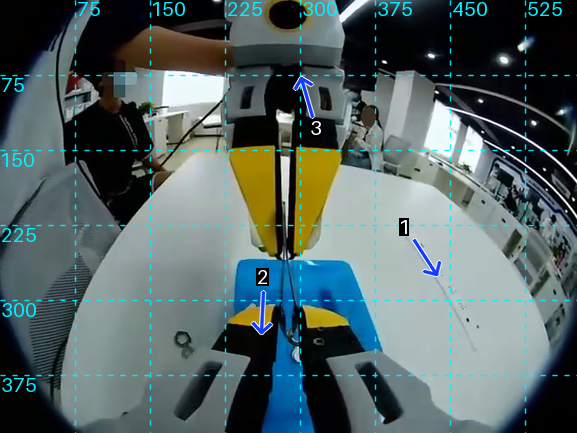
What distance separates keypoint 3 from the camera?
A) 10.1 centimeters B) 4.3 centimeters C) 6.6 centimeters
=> A
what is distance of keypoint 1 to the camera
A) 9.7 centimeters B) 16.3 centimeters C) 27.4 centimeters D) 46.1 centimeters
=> C
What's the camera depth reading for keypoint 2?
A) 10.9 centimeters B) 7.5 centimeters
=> B
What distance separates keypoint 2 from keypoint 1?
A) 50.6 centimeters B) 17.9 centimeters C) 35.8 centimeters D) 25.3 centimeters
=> C
